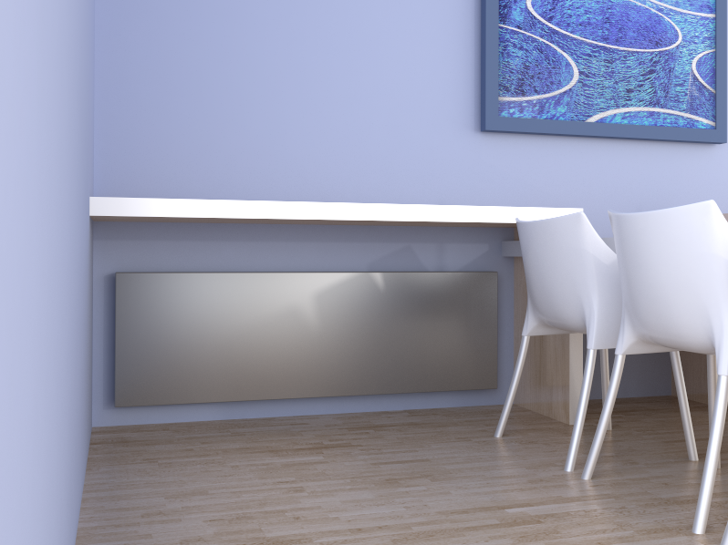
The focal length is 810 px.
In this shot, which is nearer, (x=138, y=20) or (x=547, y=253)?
(x=547, y=253)

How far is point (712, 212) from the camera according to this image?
6.44 feet

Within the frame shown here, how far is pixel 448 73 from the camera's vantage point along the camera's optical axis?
347 cm

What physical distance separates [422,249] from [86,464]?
5.29 ft

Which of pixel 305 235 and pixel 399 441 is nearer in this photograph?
pixel 399 441

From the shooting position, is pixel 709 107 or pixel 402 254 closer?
pixel 402 254

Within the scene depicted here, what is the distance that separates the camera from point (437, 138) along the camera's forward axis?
11.3 ft

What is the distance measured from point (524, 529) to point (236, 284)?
1584mm

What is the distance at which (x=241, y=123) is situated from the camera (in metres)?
3.21

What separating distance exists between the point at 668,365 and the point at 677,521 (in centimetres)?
194

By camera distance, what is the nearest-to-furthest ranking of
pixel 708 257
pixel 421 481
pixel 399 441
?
pixel 708 257 < pixel 421 481 < pixel 399 441

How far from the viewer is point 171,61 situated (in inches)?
123

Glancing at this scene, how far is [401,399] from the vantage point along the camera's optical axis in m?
3.44

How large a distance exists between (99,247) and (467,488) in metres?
1.67

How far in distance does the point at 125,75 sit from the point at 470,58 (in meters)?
1.45

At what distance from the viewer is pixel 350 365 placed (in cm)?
328

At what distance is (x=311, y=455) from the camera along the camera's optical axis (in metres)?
2.66

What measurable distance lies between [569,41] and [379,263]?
1.31 metres

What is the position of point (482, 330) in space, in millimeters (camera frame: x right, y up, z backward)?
(503, -246, -3451)

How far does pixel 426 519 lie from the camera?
6.63 ft

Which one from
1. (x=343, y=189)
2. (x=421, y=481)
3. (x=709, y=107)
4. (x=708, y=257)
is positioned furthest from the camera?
(x=709, y=107)

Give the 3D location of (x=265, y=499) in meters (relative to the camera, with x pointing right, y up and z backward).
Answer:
(-0.26, -0.61, -2.17)

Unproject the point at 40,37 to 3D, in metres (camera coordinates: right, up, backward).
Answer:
(-0.37, 0.27, -0.93)
